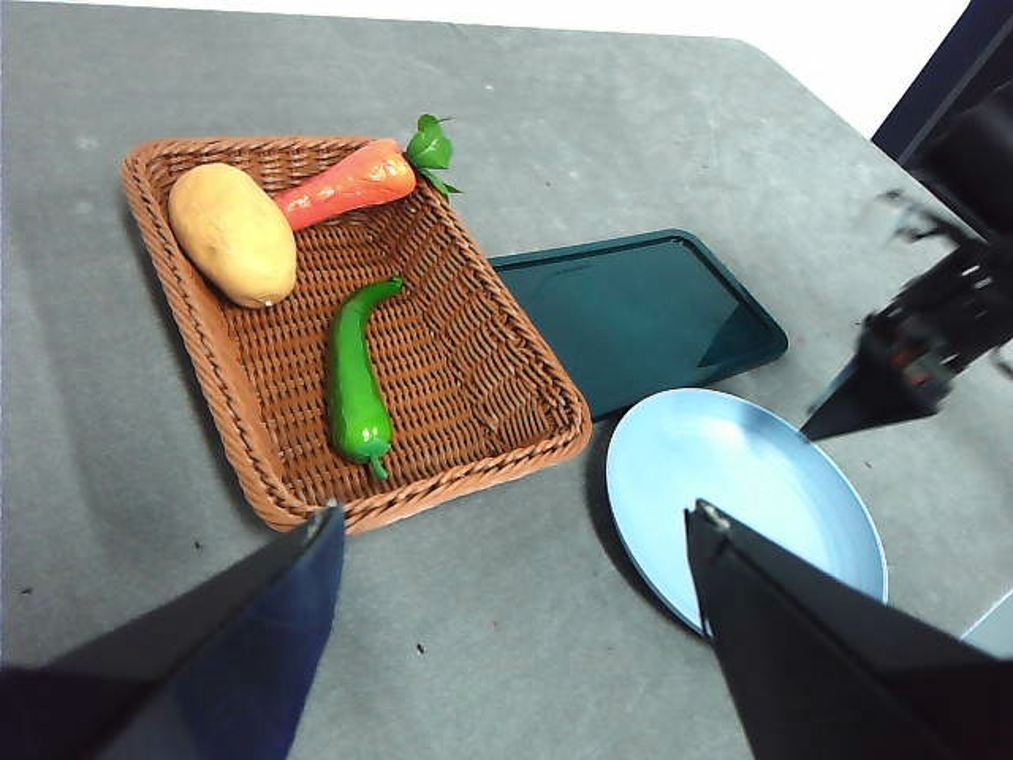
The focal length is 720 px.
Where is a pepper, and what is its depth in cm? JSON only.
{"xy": [360, 420], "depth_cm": 38.9}
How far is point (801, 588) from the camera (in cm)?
9.6
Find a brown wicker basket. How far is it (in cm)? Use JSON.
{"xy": [486, 407], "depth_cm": 45.7}
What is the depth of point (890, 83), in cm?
132.6
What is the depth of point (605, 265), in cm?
62.6
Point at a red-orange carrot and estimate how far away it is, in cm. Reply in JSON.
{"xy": [374, 174], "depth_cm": 48.7}
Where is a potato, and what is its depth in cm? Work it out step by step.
Pixel: (230, 228)
Opposite edges: (184, 175), (287, 293)
Span in the image = √((287 - 184)² + (293 - 175)²) = 157 px
Physical span ≈ 8.8 cm
Depth = focal length · physical span / span in the image = 720 · 8.8 / 157 = 40.4 cm
